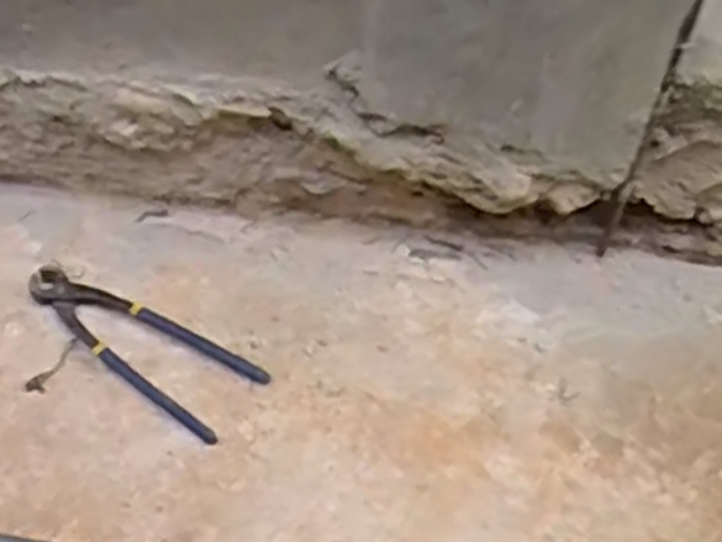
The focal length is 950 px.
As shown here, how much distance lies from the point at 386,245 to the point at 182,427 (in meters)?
0.245

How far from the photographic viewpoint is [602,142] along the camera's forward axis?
72.3 centimetres

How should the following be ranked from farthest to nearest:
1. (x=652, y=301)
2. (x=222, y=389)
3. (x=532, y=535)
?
(x=652, y=301) > (x=222, y=389) > (x=532, y=535)

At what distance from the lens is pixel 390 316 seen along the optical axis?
0.771 meters

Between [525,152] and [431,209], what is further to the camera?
[431,209]

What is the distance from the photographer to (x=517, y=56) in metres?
0.673

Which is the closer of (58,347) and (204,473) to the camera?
(204,473)

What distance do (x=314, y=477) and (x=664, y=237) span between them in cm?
36.8

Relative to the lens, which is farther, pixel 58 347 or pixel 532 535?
pixel 58 347

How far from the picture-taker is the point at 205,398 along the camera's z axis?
0.711 meters

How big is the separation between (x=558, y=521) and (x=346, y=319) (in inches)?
8.88

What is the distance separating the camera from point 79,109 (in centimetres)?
76.5

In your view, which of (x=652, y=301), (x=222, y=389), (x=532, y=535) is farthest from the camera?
(x=652, y=301)

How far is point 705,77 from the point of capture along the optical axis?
70.2 centimetres

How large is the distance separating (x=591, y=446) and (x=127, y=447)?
33.7cm

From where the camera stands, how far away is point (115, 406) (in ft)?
2.297

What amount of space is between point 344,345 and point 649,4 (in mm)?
328

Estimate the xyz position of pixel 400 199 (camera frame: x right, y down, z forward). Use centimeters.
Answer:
(3.3, -6.0, 80.5)

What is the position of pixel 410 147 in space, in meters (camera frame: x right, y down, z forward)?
(0.038, -0.095, 0.740)

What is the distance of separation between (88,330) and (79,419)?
81 mm

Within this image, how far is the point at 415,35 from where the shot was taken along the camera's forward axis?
668 mm

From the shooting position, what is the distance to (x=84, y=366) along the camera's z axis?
72.5 cm

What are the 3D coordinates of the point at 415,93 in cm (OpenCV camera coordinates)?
(3.9, -13.0, 70.4)
